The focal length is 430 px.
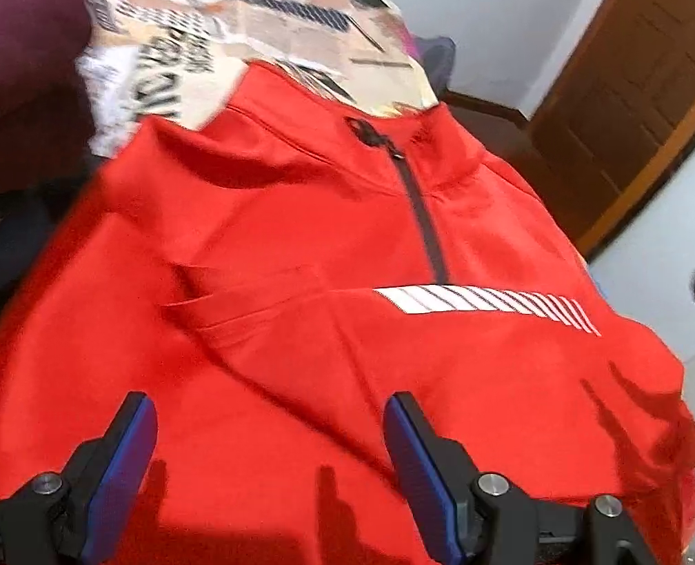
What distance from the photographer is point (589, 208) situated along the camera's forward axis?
1.844 meters

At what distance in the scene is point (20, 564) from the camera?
4.1 cm

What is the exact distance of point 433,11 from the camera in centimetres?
146.4

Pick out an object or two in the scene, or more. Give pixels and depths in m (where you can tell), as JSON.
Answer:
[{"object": "red zip-neck jacket", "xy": [305, 331], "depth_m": 0.211}, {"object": "wooden door", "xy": [670, 55]}, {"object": "patterned bed cover", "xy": [270, 21], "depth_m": 0.523}]

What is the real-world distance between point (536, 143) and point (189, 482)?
237.8 centimetres

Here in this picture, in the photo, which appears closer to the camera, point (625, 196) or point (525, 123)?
point (625, 196)

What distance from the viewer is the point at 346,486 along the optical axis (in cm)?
17.5

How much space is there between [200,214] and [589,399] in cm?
27.2

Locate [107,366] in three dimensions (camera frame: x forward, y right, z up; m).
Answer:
(0.166, -0.107, -0.038)

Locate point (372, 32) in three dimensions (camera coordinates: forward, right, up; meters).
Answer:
(0.637, 0.060, 0.426)

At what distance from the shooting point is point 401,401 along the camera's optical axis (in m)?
0.109

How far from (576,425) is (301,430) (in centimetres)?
15.9

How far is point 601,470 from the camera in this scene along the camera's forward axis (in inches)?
7.74

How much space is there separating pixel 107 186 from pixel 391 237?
178 millimetres

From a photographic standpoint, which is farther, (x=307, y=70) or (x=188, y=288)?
(x=307, y=70)

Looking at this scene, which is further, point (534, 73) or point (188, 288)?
point (534, 73)

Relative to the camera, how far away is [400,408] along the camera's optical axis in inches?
4.22

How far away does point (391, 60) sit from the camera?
0.646 metres
